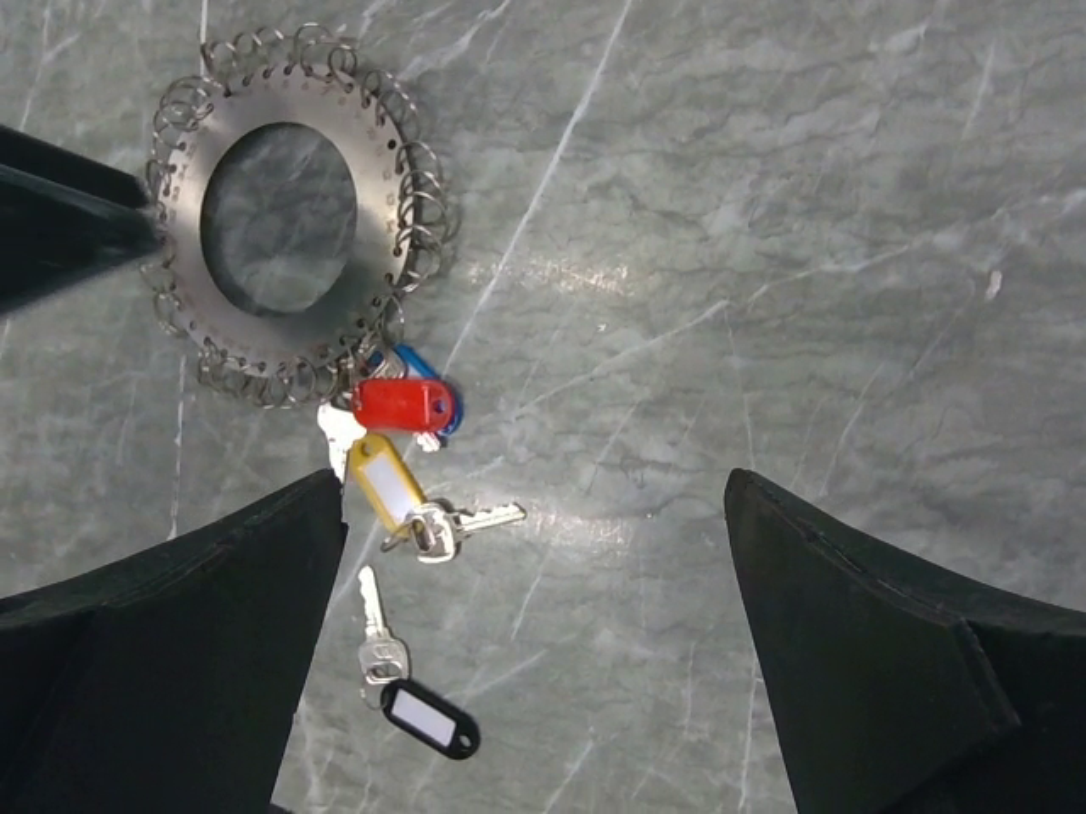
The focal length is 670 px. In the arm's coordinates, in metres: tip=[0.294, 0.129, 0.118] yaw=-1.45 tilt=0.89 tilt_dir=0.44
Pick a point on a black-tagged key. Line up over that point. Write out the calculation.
Black-tagged key: pixel (413, 708)
Where the gripper would land: (648, 442)
Offset right in the picture ≈ -0.102 m
Offset up in the picture ≈ -0.121 m
Picture right, in the arm's axes = (cos(yaw), sin(yaw)) = (cos(-1.45), sin(-1.45)) = (0.121, -0.993)
Picture up, in the arm's axes = (-sin(yaw), cos(yaw)) = (0.993, 0.121)
Move = offset right · picture right + offset up · picture up = -0.102 · (0.121, -0.993) + (-0.121) · (0.993, 0.121) = (-0.132, 0.087) m
New position = tip + move = (0.294, 0.129) + (-0.132, 0.087) = (0.162, 0.216) m
Length of the move = √((-0.132)² + 0.087²) = 0.158 m
Lined up already (within 0.02 m)? 0.158 ≥ 0.02, so no
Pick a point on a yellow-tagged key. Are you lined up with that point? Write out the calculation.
Yellow-tagged key: pixel (375, 462)
Where the gripper would land: (648, 442)
Offset right in the picture ≈ -0.120 m
Offset up in the picture ≈ -0.014 m
Picture right, in the arm's axes = (cos(yaw), sin(yaw)) = (cos(-1.45), sin(-1.45)) = (0.121, -0.993)
Picture up, in the arm's axes = (-sin(yaw), cos(yaw)) = (0.993, 0.121)
Move = offset right · picture right + offset up · picture up = -0.120 · (0.121, -0.993) + (-0.014) · (0.993, 0.121) = (-0.028, 0.117) m
New position = tip + move = (0.294, 0.129) + (-0.028, 0.117) = (0.266, 0.246) m
Length of the move = √((-0.028)² + 0.117²) = 0.120 m
Lined up (within 0.02 m)? 0.120 ≥ 0.02, so no
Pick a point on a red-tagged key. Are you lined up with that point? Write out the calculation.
Red-tagged key: pixel (413, 406)
Where the gripper would land: (648, 442)
Offset right in the picture ≈ -0.095 m
Offset up in the picture ≈ 0.012 m
Picture right, in the arm's axes = (cos(yaw), sin(yaw)) = (cos(-1.45), sin(-1.45)) = (0.121, -0.993)
Picture up, in the arm's axes = (-sin(yaw), cos(yaw)) = (0.993, 0.121)
Move = offset right · picture right + offset up · picture up = -0.095 · (0.121, -0.993) + 0.012 · (0.993, 0.121) = (0.000, 0.096) m
New position = tip + move = (0.294, 0.129) + (0.000, 0.096) = (0.294, 0.225) m
Length of the move = √(0.000² + 0.096²) = 0.096 m
Lined up (within 0.02 m)? 0.096 ≥ 0.02, so no
